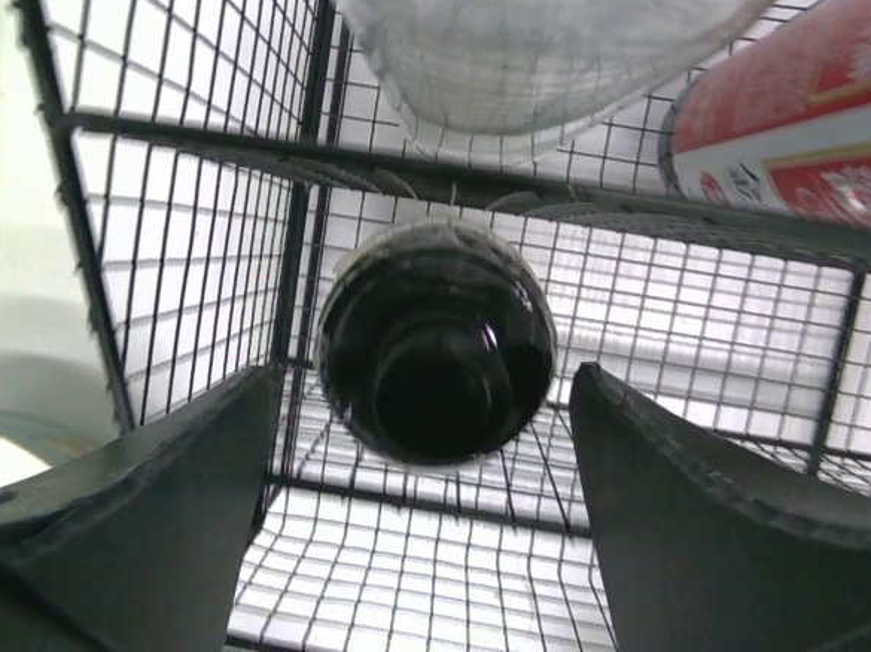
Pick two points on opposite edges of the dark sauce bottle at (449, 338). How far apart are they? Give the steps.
Actual size ~ 5.1 cm
Edge pixels: (322, 380), (547, 306)
Size in the image = sqrt((547 - 322)**2 + (380 - 306)**2) = 237 px
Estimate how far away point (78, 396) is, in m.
0.310
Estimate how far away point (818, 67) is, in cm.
13.4
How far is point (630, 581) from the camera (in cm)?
10.7
